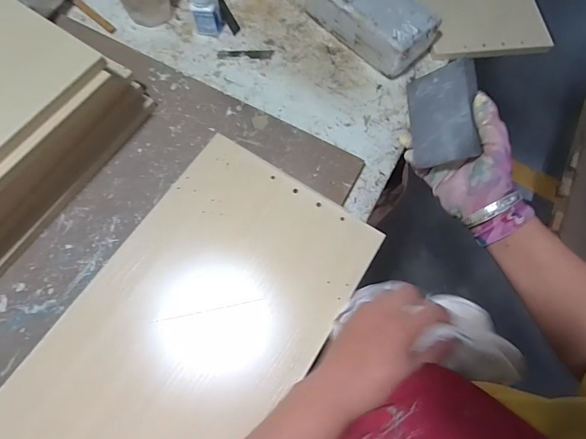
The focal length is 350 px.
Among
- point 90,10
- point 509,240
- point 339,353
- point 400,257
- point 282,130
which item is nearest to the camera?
point 339,353

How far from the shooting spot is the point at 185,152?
0.496m

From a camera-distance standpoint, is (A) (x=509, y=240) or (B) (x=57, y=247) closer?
(A) (x=509, y=240)

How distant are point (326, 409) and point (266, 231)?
0.620 feet

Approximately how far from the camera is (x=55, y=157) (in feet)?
1.472

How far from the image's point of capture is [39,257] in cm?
44.1

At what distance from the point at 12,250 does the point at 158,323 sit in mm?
232

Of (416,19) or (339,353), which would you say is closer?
(339,353)

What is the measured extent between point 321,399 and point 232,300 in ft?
0.463

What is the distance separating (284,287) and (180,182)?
18.1 cm

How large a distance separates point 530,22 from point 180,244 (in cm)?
67.3

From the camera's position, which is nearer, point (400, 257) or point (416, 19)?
point (416, 19)

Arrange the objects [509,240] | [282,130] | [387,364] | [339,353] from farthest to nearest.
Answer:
[282,130], [509,240], [339,353], [387,364]

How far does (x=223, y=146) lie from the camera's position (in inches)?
17.46

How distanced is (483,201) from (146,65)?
0.515 m

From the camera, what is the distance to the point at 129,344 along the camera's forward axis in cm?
35.3

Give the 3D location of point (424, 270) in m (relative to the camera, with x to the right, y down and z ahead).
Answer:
(0.526, 0.205, 1.383)

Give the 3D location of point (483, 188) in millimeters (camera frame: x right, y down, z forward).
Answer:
(192, -31, 345)

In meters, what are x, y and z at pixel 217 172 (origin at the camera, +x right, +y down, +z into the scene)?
(-0.091, -0.057, 0.427)

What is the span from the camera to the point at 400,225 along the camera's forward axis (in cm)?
140.0

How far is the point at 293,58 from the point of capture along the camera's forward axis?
57.0cm

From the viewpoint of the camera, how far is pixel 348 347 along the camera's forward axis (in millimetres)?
302

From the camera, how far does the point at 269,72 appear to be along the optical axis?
56.0 centimetres
